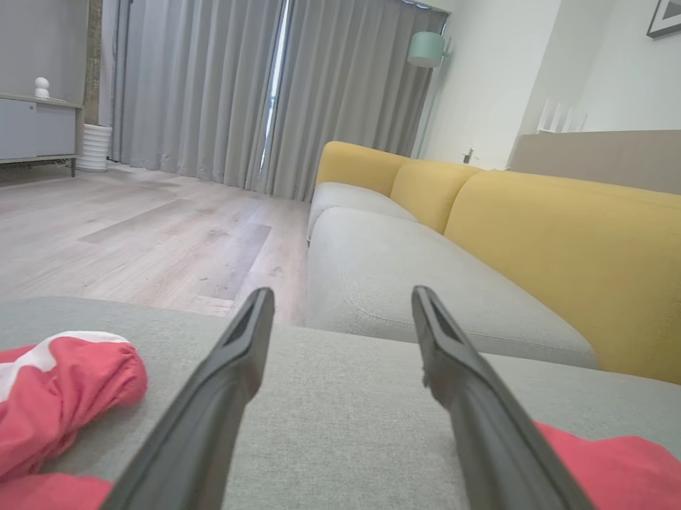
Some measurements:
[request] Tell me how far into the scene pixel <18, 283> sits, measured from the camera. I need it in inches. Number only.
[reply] 40.4
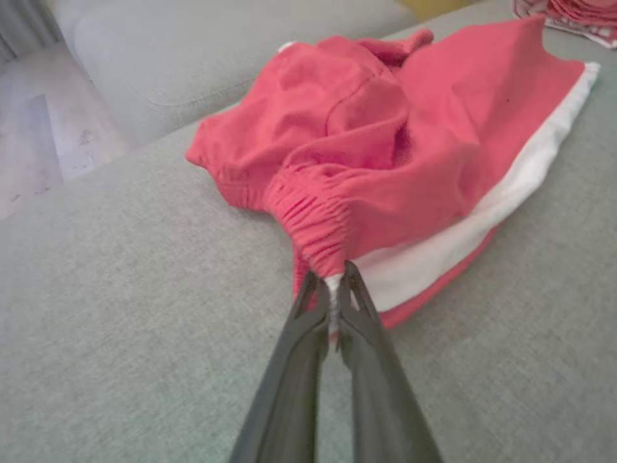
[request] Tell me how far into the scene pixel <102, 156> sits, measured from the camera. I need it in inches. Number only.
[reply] 43.8
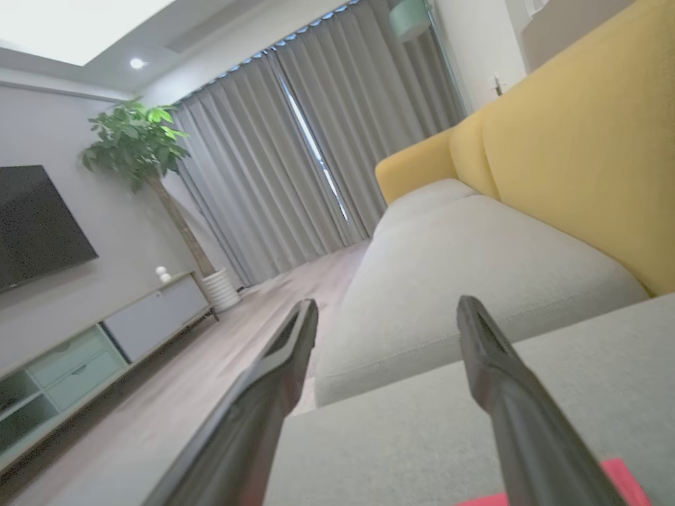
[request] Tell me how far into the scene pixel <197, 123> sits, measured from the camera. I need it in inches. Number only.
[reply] 151.9
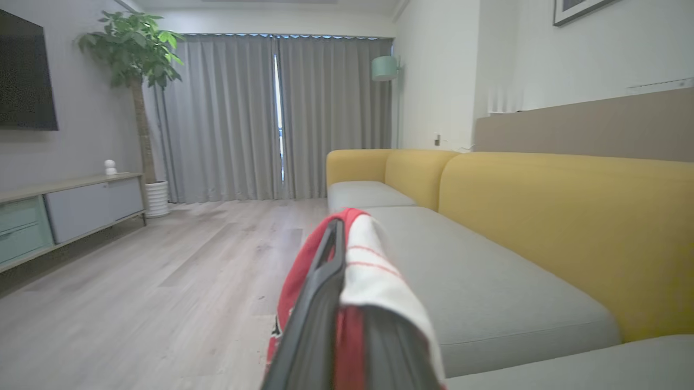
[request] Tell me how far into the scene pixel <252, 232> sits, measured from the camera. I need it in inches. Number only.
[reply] 87.6
